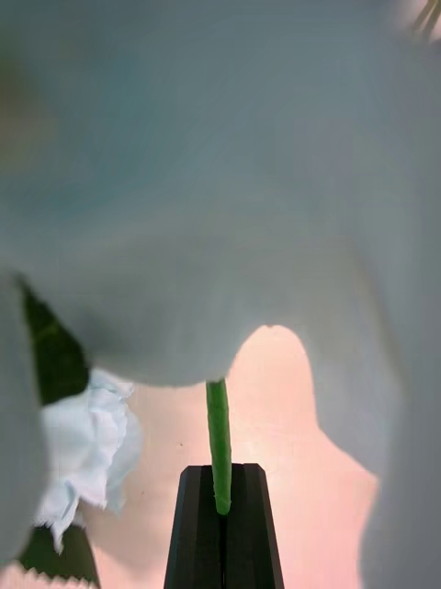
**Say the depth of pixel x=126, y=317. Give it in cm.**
Maybe 18 cm.

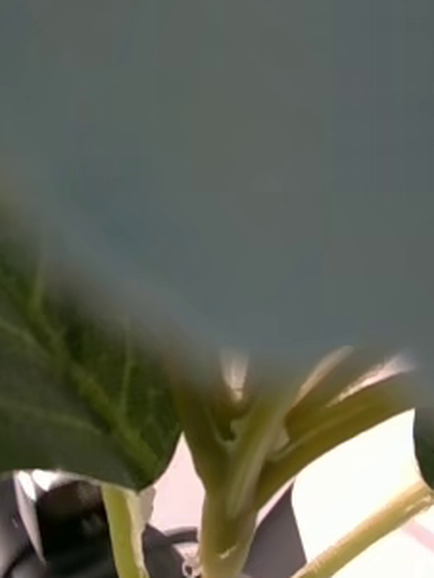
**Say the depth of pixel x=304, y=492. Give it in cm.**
Maybe 101 cm.

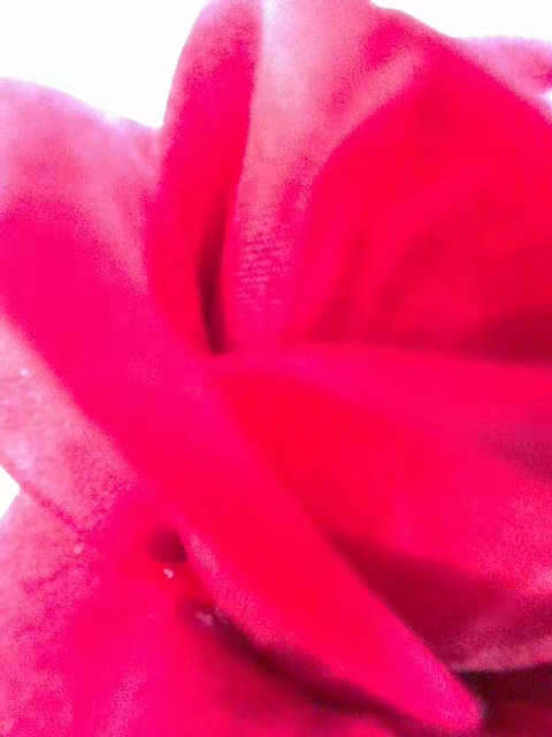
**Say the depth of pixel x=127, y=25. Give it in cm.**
Maybe 27 cm.

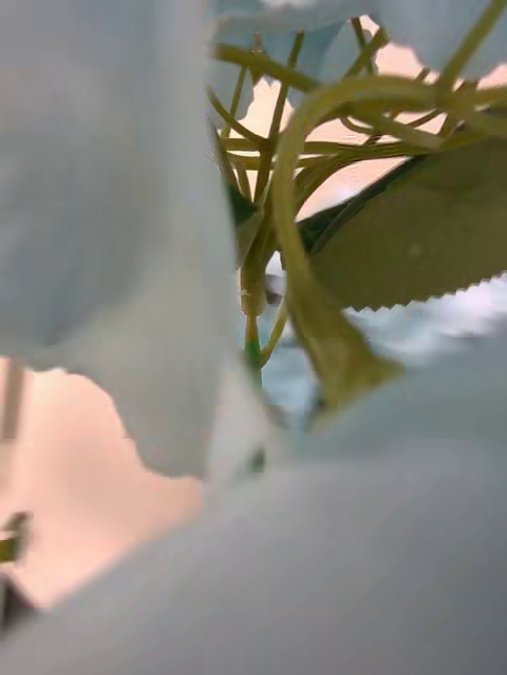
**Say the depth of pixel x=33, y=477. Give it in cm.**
Maybe 70 cm.

